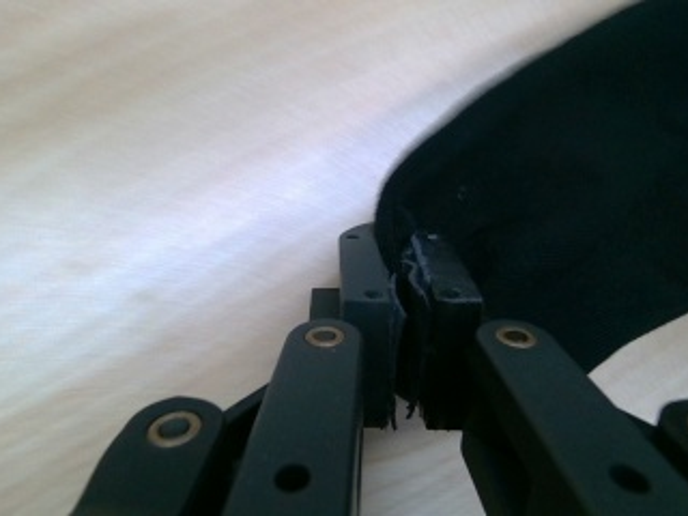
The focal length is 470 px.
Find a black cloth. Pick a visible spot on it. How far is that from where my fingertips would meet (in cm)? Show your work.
Where the fingertips would meet: pixel (385, 266), depth ≈ 11.2 cm
Black cloth: pixel (605, 181), depth ≈ 12.8 cm
Forward = object depth - fingertip depth = 12.8 - 11.2 = 1.6 cm
Right of the fingertips ≈ 6.2 cm
Down from the fingertips ≈ -2.3 cm
Distance = √(forward² + right² + down²) = √(1.6² + 6.2² + (-2.3)²) = 6.8 cm
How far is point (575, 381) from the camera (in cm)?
6.5
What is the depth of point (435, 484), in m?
0.11
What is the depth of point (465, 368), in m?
0.08
